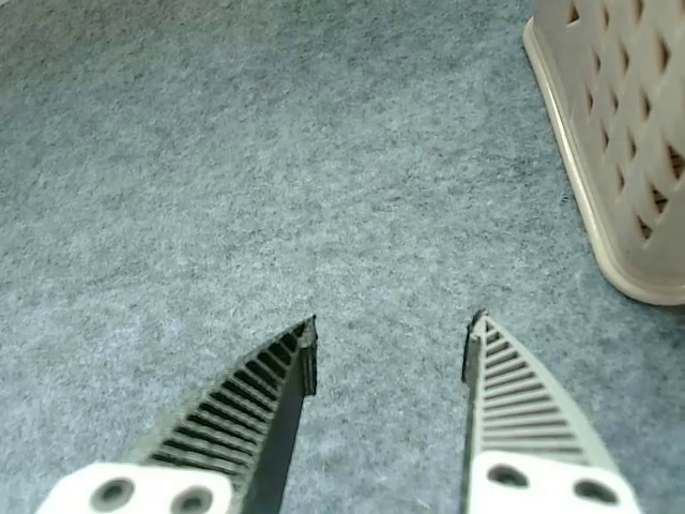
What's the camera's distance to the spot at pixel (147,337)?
The camera is 21 cm from the spot at pixel (147,337).
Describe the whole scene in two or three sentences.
An open two-finger gripper with ribbed, tapered fingers and white mounts points over a grey, felt-like surface. Part of a beige plastic basket with diamond-shaped holes shows at the upper right. The rest of the surface in view is empty.
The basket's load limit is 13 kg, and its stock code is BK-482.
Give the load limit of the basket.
The basket's load limit is 13 kg.
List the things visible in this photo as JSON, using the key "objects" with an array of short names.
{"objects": ["left gripper finger", "right gripper finger", "basket", "grey felt-like surface"]}
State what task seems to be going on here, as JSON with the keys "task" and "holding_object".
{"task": "unclear; the gripper is open above the surface, with no object between its fingers", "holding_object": false}
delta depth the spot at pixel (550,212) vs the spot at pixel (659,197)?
It's 6 cm deeper.
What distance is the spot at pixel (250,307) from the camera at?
Its depth is about 20 cm.
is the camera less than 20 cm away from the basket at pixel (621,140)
Yes.
